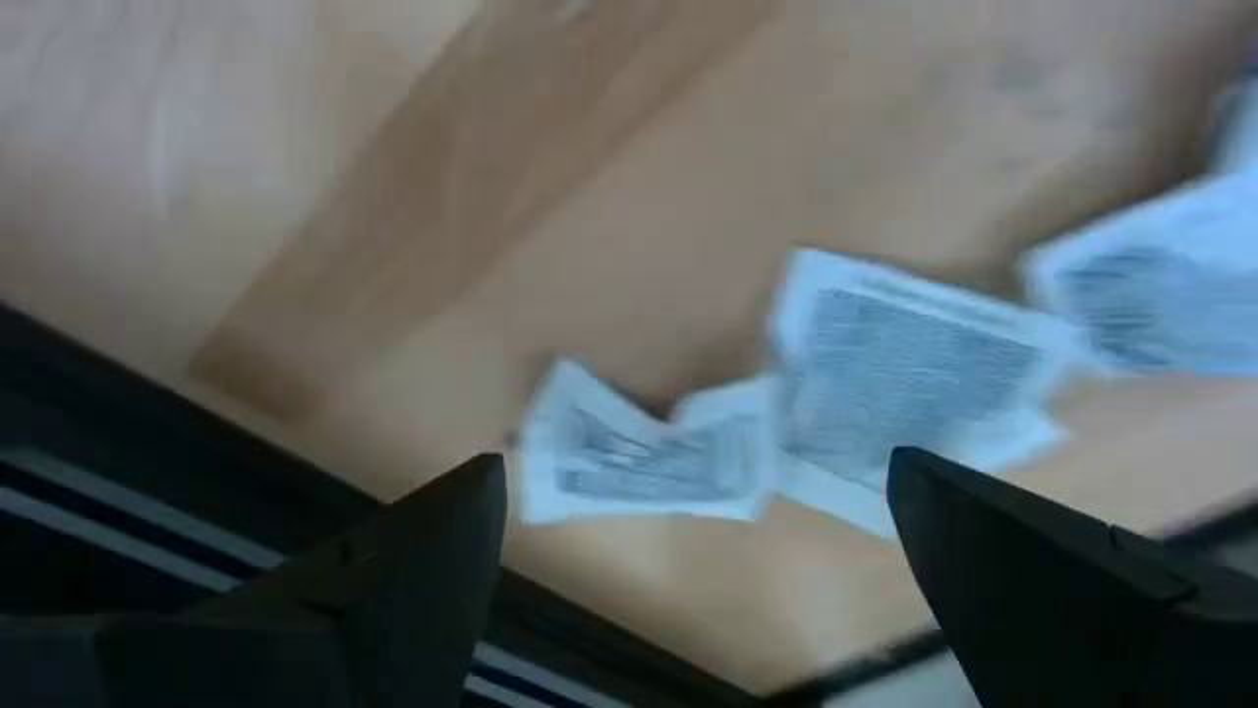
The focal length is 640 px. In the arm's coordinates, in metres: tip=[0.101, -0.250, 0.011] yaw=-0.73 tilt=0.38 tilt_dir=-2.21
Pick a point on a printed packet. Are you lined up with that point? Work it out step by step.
Printed packet: pixel (639, 459)
Spot straight below the gripper: (687, 426)
Error right in the image: about -0.010 m
Error up in the image: about -0.007 m
Image right, in the arm's axes = (cos(yaw), sin(yaw)) = (cos(-0.73), sin(-0.73)) = (0.745, -0.667)
Image up, in the arm's axes = (-sin(yaw), cos(yaw)) = (0.667, 0.745)
Move = error right * image right + error up * image up = -0.010 * (0.745, -0.667) + (-0.007) * (0.667, 0.745) = (-0.012, 0.001) m
New position = tip + move = (0.101, -0.250) + (-0.012, 0.001) = (0.089, -0.249) m
Distance to move = sqrt((-0.012)^2 + 0.001^2) = 0.012 m
Lined up (within 0.02 m)? 0.012 < 0.02, so yes
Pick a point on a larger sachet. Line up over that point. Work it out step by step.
Larger sachet: pixel (909, 364)
Spot straight below the gripper: (687, 426)
Error right in the image: about 0.038 m
Error up in the image: about 0.013 m
Image right, in the arm's axes = (cos(yaw), sin(yaw)) = (cos(-0.73), sin(-0.73)) = (0.745, -0.667)
Image up, in the arm's axes = (-sin(yaw), cos(yaw)) = (0.667, 0.745)
Move = error right * image right + error up * image up = 0.038 * (0.745, -0.667) + 0.013 * (0.667, 0.745) = (0.037, -0.016) m
New position = tip + move = (0.101, -0.250) + (0.037, -0.016) = (0.138, -0.266) m
Distance to move = sqrt(0.037^2 + (-0.016)^2) = 0.040 m
Lined up before moving (within 0.02 m)? 0.040 >= 0.02, so no
